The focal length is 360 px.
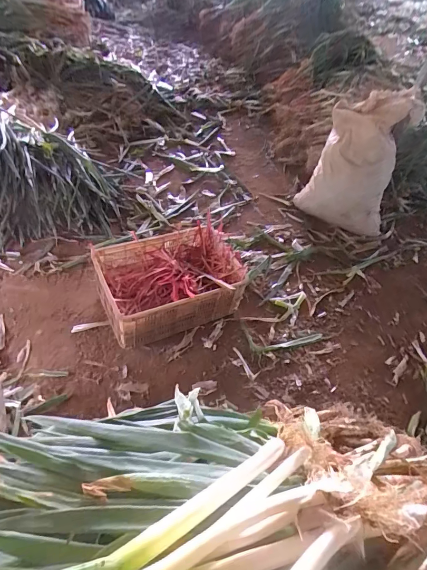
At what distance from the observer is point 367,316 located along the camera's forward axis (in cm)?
177.7

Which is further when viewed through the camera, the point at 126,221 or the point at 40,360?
the point at 126,221

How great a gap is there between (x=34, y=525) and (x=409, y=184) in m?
2.493

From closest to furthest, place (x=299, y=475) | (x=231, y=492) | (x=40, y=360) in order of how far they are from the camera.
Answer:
1. (x=231, y=492)
2. (x=299, y=475)
3. (x=40, y=360)

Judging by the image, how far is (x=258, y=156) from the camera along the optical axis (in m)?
2.544

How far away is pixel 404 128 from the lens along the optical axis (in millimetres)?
1996

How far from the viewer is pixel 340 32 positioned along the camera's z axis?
225.5cm

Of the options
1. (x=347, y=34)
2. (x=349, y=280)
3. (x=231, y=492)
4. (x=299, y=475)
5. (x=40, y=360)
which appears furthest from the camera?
(x=347, y=34)

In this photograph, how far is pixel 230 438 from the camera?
0.629m

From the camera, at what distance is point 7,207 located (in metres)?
1.724

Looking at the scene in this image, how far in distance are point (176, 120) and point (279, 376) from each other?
193.8cm

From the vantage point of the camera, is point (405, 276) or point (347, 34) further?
point (347, 34)

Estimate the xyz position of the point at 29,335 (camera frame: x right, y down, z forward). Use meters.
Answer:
(-0.775, 0.212, 1.515)

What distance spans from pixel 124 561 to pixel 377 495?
0.352 m

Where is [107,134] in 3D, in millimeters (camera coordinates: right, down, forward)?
(-768, -1088, 2605)

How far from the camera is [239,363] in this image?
5.087ft

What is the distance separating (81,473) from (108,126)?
249.8 cm

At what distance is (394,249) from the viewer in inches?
83.07

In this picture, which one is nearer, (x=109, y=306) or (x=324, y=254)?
(x=109, y=306)

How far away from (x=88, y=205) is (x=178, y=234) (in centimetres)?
65.1

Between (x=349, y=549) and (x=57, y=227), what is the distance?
1.826m

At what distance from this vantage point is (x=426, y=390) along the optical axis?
5.131ft

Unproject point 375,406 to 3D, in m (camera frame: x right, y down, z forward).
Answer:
(0.682, 0.509, 1.515)
